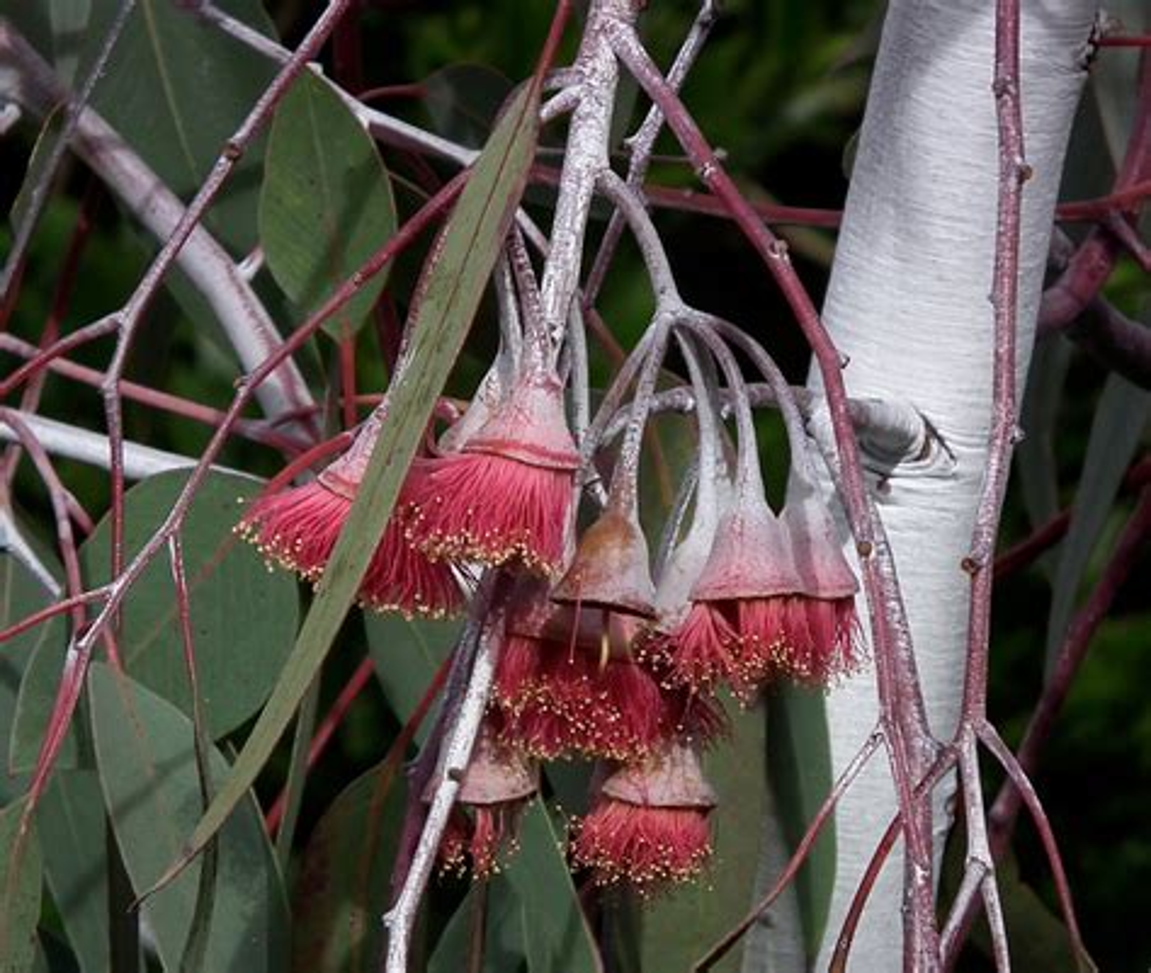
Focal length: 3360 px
longest dimension the narrow lance-shaped leaf seen at [394, 435]
Answer:
5 inches
Report the depth value at the reddish twig seen at [853, 491].
Answer:
20 inches
